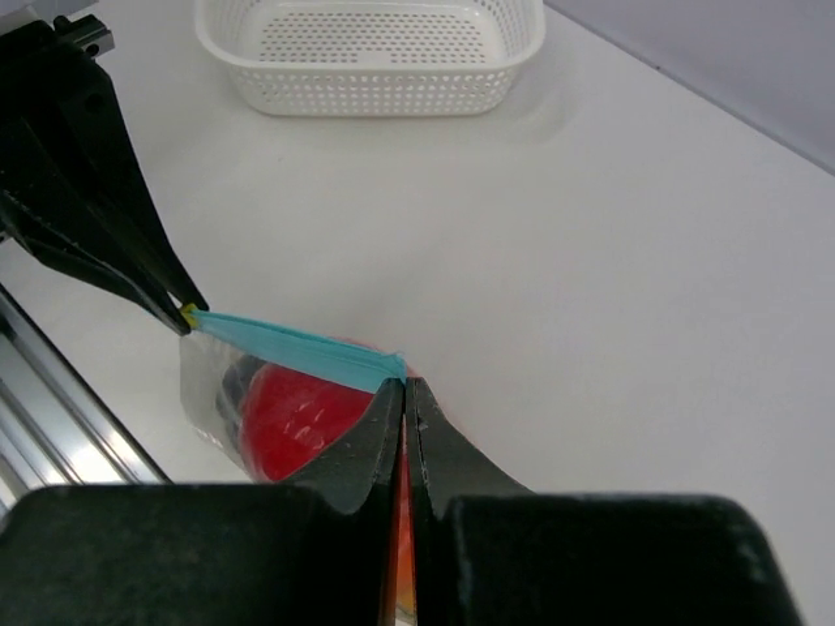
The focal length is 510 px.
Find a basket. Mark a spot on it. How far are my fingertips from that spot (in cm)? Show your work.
Where the fingertips would meet: at (404, 387), depth: about 14.9 cm
Basket: at (381, 78), depth: about 49.9 cm
Ahead = object depth - fingertip depth = 49.9 - 14.9 = 35.0 cm
Right of the fingertips: about -3.1 cm
Down from the fingertips: about -25.5 cm
Distance = sqrt(ahead^2 + right^2 + down^2) = sqrt(35.0^2 + (-3.1)^2 + (-25.5)^2) = 43.4 cm
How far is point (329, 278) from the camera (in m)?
0.478
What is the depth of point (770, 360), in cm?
47.0
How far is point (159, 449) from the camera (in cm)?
40.2
